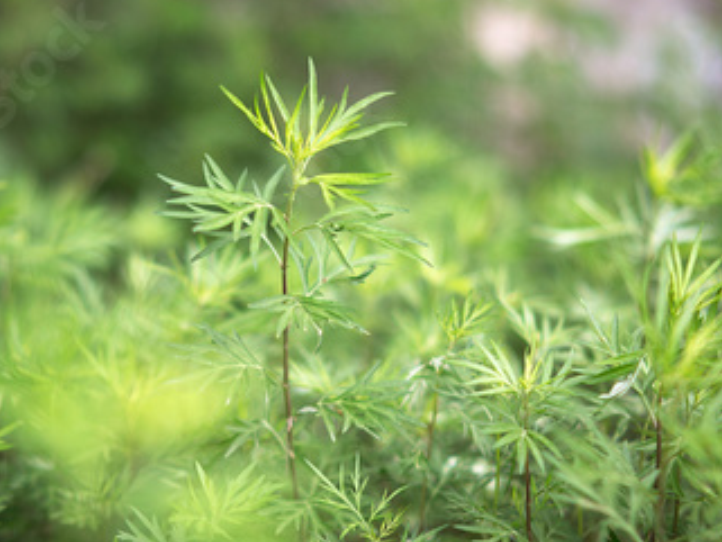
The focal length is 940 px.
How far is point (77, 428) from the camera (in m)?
0.706
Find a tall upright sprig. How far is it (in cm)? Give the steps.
Position in the image: (293, 228)
Opposite edges: (298, 498), (311, 66)
Apparent size = √((311 - 298)² + (498 - 66)²) = 432 px
Physical size ≈ 30.0 cm
Depth = focal length × physical size / apparent size = 940 × 30.0 / 432 = 65.3 cm
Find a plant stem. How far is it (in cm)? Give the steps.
Position in the image: (286, 349)
Opposite edges: (293, 185), (293, 498)
Apparent size = 498 - 185 = 313 px
Physical size ≈ 22.0 cm
Depth = focal length × physical size / apparent size = 940 × 22.0 / 313 = 66.1 cm
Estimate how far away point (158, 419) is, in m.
0.726
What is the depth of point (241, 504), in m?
0.664
